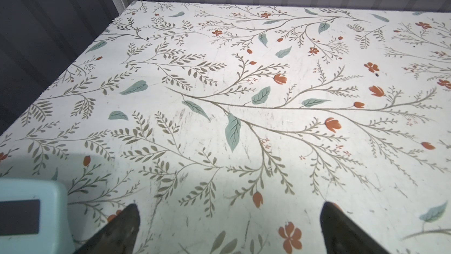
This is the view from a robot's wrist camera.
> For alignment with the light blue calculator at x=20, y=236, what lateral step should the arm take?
Looks like 12.3 centimeters left.
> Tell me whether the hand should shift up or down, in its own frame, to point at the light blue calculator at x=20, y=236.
Move down.
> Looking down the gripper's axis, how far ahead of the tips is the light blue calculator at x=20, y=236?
0.5 centimeters or so.
